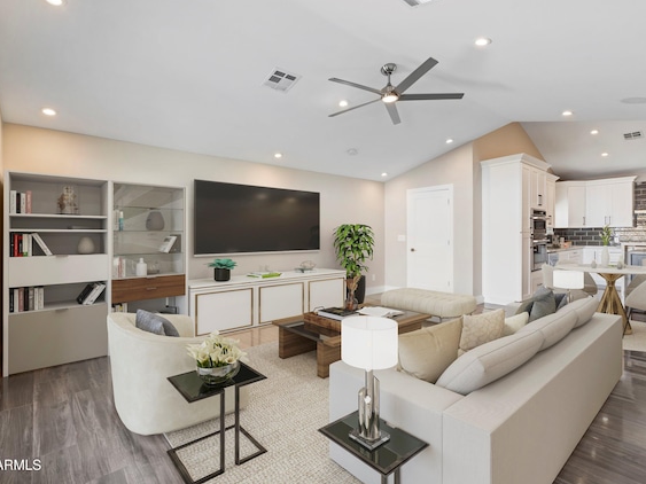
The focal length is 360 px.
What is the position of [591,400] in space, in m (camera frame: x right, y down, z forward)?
(1.70, 1.01, 2.26)

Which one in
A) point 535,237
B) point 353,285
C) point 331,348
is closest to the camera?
point 331,348

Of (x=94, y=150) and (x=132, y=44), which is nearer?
(x=132, y=44)

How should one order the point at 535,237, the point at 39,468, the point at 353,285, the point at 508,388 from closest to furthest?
the point at 508,388 → the point at 39,468 → the point at 353,285 → the point at 535,237

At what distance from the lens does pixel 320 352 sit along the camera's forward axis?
10.4 ft

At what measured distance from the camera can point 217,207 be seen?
16.5 feet

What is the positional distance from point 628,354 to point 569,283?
91 cm

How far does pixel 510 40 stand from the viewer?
2.84m

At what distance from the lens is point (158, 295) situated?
13.4 ft

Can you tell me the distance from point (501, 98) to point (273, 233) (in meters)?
3.61

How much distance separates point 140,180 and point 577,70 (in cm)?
475

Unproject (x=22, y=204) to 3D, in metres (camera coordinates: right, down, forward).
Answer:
(-2.80, -0.35, 3.37)

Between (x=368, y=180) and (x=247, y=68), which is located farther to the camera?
(x=368, y=180)

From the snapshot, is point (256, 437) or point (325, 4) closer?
point (256, 437)

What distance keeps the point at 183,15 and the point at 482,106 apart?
12.6ft

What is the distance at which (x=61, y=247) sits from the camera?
3.89 metres

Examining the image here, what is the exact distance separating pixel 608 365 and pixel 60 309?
4.67m

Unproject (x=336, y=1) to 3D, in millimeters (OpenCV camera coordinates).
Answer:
(102, -1772, 2649)

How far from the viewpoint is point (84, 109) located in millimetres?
3608

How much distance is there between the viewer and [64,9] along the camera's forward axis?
2480 mm

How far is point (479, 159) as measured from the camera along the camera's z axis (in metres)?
6.37

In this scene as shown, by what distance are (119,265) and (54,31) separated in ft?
7.23

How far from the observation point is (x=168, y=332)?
8.09ft
